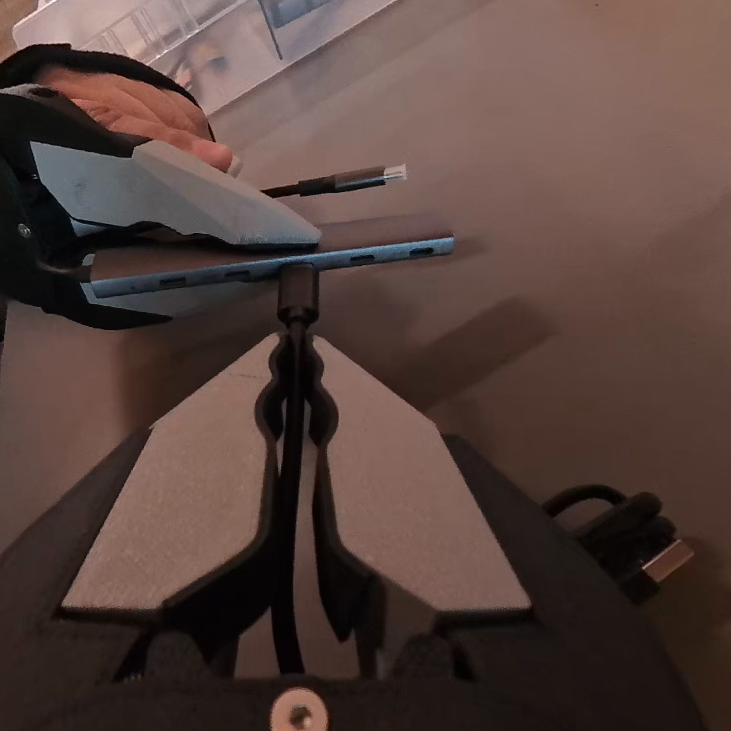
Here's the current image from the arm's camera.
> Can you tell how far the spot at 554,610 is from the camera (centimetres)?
Depth: 6.7 centimeters.
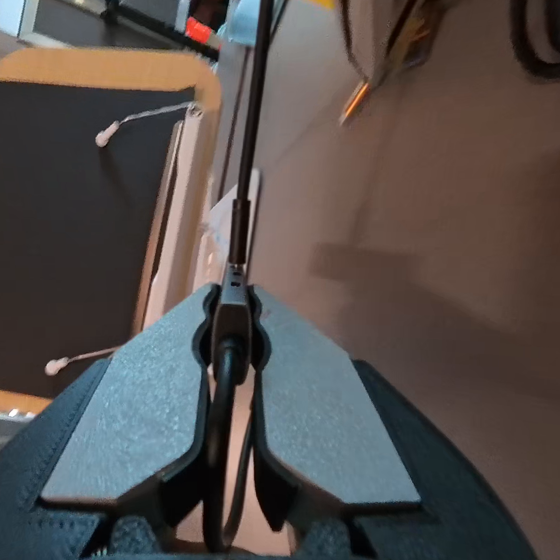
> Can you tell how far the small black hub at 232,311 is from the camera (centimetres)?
Depth: 10.3 centimeters.
